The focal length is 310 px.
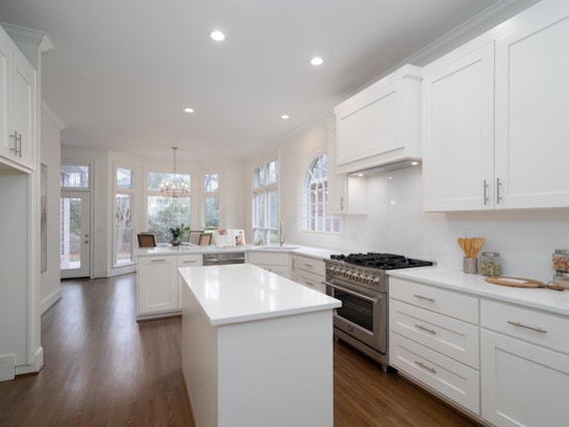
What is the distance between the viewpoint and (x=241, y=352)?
1.39m

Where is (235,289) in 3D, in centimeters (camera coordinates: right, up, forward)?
(-30, -46, 189)

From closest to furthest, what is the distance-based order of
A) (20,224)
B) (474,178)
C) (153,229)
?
(474,178) < (20,224) < (153,229)

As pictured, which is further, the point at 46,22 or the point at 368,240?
the point at 368,240

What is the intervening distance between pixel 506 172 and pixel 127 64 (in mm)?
3441

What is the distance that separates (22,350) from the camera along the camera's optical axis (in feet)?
8.64

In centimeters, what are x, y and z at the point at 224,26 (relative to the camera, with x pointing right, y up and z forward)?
(-48, 151, 251)

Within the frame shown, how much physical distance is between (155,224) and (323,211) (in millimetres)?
5181

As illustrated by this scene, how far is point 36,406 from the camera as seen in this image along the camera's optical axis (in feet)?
7.23

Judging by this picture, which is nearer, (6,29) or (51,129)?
(6,29)

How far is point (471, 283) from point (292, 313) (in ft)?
4.59

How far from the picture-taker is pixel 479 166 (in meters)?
2.17

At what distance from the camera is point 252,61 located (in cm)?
308

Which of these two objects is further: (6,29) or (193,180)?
(193,180)

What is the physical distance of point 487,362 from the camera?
189 centimetres

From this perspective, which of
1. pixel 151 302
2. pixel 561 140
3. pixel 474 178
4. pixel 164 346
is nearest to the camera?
pixel 561 140

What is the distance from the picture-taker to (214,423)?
1399 millimetres

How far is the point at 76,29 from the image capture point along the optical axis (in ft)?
8.37

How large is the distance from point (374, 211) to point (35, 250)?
133 inches

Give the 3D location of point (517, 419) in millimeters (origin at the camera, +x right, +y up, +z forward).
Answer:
(1298, -1148, 1743)

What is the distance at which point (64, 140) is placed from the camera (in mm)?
6153

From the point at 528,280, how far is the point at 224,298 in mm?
2029

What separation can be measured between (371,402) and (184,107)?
408 cm
